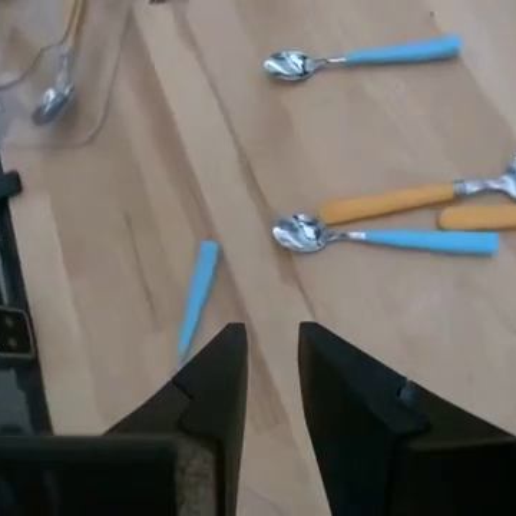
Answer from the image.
**Question:** Distance from the jaw tips to the light-blue handle near [439, 49] along the approach axis (centimeters)? Leave out the unit.
**Answer:** 30

**Question:** up or down, tool frame, gripper line to the light-blue handle near [439, 49], how far
(Unit: centimeters) Leave out the unit. Positive means down.
**Answer:** -9

**Question:** If we only count the gripper's forward direction, how far is the silverware near [288, 65] from the fingertips (centimeters)? Leave out the unit.
**Answer:** 33

**Question:** If the gripper were to line up with the silverware near [288, 65], would it shift left or right?
**Answer:** right

